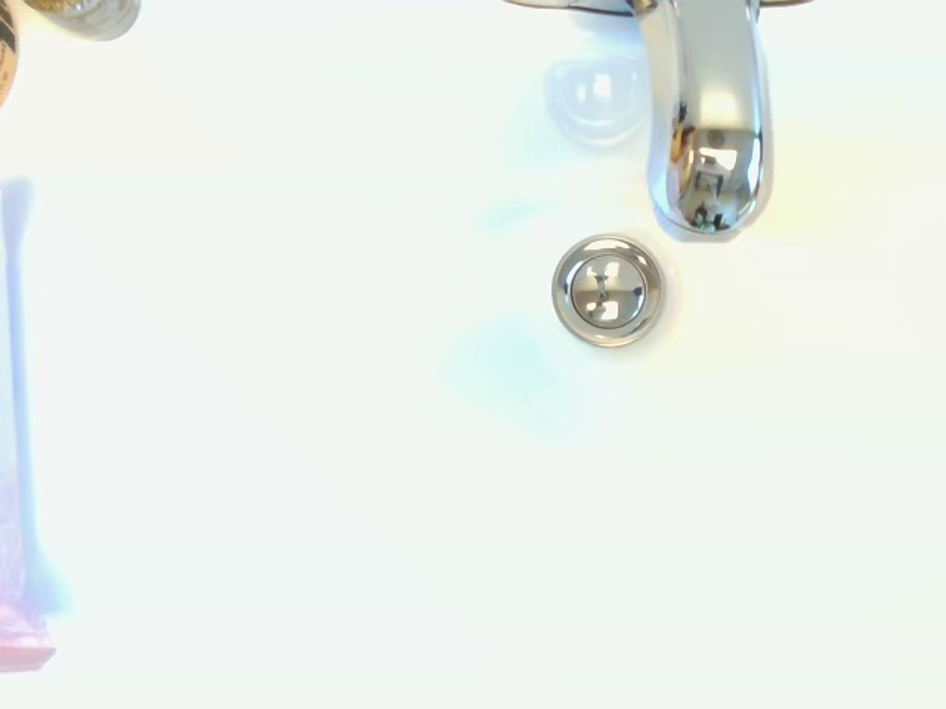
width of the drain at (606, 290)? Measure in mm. roughly 58 millimeters
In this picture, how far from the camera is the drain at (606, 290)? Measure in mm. roughly 469 millimeters
